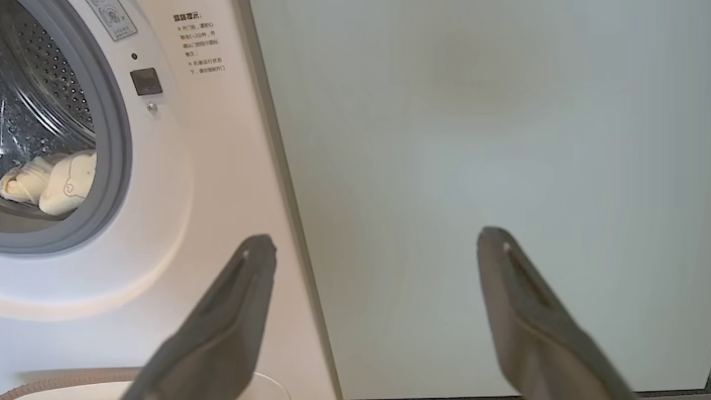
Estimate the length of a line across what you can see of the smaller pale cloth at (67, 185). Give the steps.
Actual span ≈ 7.9 cm
Opposite edges: (55, 214), (82, 152)
Apparent span = √((82 - 55)² + (214 - 152)²) = 68 px
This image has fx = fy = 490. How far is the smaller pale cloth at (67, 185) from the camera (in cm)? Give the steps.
Depth = focal length × actual span / apparent span = 490 × 7.9 / 68 = 56.9 cm
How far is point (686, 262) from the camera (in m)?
0.46
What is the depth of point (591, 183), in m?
0.43
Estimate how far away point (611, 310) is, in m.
0.50
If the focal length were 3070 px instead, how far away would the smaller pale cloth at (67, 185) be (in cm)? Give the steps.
Depth = focal length × actual span / apparent span = 3070 × 7.9 / 68 = 356.7 cm
